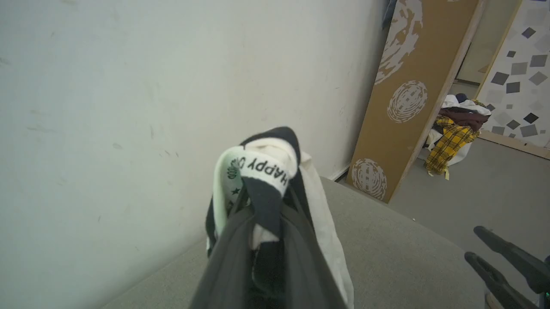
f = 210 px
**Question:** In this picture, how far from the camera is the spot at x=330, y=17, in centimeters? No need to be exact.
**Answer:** 64

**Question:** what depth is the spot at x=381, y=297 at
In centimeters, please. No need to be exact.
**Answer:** 36

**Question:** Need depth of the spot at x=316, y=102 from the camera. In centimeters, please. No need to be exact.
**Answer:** 75

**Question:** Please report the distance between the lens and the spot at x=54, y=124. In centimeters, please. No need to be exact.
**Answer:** 30

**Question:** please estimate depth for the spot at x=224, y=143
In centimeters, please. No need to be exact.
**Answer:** 53

